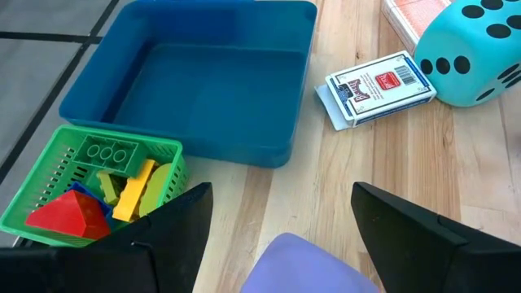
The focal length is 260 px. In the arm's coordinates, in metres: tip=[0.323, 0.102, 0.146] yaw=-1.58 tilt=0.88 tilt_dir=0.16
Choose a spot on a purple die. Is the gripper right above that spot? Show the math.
Purple die: pixel (313, 264)
Where the gripper would land: (306, 251)
Error right in the image ≈ 0.007 m
Error up in the image ≈ -0.020 m
Image right, in the arm's axes = (cos(yaw), sin(yaw)) = (cos(-1.58), sin(-1.58)) = (-0.009, -1.000)
Image up, in the arm's axes = (-sin(yaw), cos(yaw)) = (1.000, -0.009)
Move = error right × image right + error up × image up = 0.007 × (-0.009, -1.000) + (-0.020) × (1.000, -0.009) = (-0.020, -0.007) m
New position = tip + move = (0.323, 0.102) + (-0.020, -0.007) = (0.303, 0.095) m
Length of the move = √((-0.020)² + (-0.007)²) = 0.021 m
Lined up (within 0.02 m)? 0.021 ≥ 0.02, so no
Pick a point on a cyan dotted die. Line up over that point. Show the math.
Cyan dotted die: pixel (481, 49)
Where the gripper would land: (306, 251)
Error right in the image ≈ 0.160 m
Error up in the image ≈ 0.141 m
Image right, in the arm's axes = (cos(yaw), sin(yaw)) = (cos(-1.58), sin(-1.58)) = (-0.009, -1.000)
Image up, in the arm's axes = (-sin(yaw), cos(yaw)) = (1.000, -0.009)
Move = error right × image right + error up × image up = 0.160 × (-0.009, -1.000) + 0.141 × (1.000, -0.009) = (0.140, -0.161) m
New position = tip + move = (0.323, 0.102) + (0.140, -0.161) = (0.463, -0.059) m
Length of the move = √(0.140² + (-0.161)²) = 0.213 m
Lined up to begin with (within 0.02 m)? 0.213 ≥ 0.02, so no
